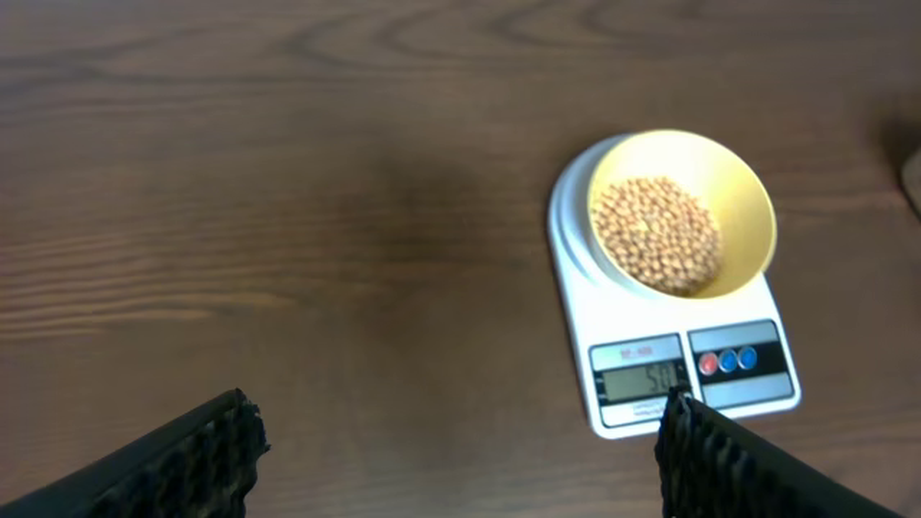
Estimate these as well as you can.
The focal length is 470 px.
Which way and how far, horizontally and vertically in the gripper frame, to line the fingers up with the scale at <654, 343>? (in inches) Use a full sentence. The sideways and vertical offset from the gripper's axis to the scale at <654, 343> is 5.2in right and 4.9in down.
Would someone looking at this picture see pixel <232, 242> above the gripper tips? Yep.
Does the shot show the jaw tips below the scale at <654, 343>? Yep.
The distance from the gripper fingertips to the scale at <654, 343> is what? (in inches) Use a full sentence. The scale at <654, 343> sits 10.5in from the gripper's fingertips.
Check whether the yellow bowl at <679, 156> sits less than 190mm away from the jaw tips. Nope.
